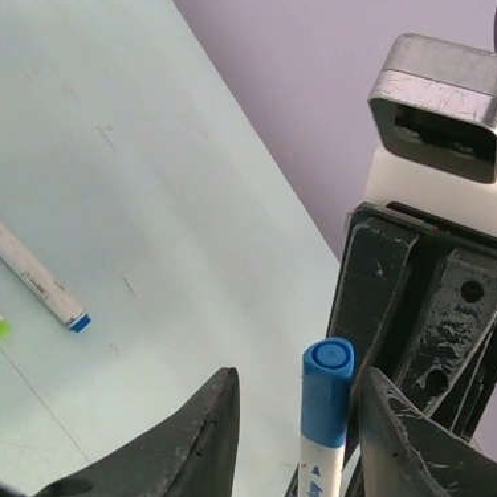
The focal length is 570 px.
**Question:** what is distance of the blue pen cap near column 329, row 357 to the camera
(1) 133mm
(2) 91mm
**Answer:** 1

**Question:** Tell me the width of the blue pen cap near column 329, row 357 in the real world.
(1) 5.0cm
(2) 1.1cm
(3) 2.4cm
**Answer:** 2

